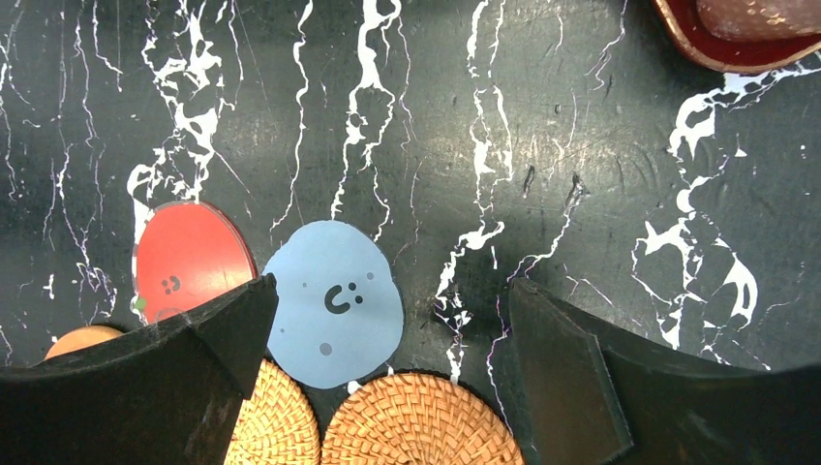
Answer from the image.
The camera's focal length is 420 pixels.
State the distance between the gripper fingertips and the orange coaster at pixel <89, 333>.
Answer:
21.8 cm.
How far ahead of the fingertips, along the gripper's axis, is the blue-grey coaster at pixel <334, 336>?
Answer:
2.0 cm.
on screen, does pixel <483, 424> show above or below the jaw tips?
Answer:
Below.
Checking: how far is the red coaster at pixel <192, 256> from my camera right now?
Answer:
23.8 cm.
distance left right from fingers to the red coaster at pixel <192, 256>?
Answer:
11.6 cm left.
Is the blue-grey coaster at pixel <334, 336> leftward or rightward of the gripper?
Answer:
Left.
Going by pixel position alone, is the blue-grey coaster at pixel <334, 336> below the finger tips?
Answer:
Yes.
